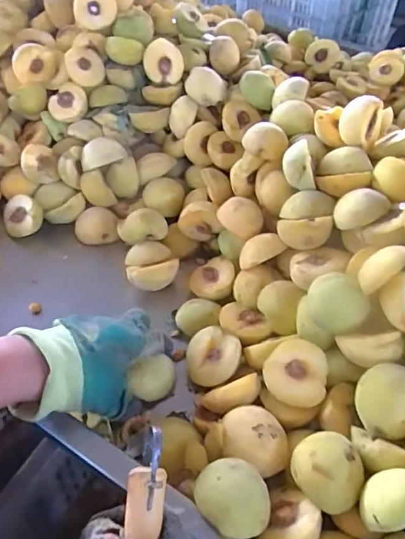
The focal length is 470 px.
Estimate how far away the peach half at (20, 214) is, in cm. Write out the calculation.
Endpoints: (22, 194), (22, 238)
Real size ≈ 5.9 cm
Apparent size = 238 − 194 = 44 px
Depth = focal length × real size ÷ apparent size = 470 × 5.9 ÷ 44 = 63.0 cm
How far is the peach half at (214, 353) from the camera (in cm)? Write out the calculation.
Endpoints: (214, 326), (214, 387)
Real size ≈ 6.6 cm
Apparent size = 387 − 326 = 61 px
Depth = focal length × real size ÷ apparent size = 470 × 6.6 ÷ 61 = 50.9 cm
